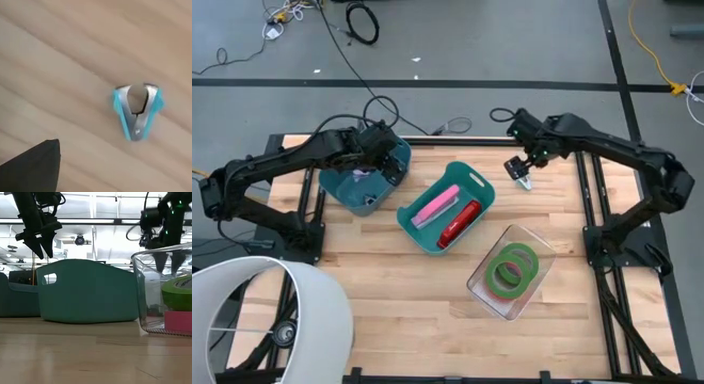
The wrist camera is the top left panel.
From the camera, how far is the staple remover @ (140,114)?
0.241 m
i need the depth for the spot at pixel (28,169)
0.073 m
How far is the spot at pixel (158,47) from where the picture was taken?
0.250 m
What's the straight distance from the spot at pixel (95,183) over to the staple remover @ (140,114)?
0.084 m
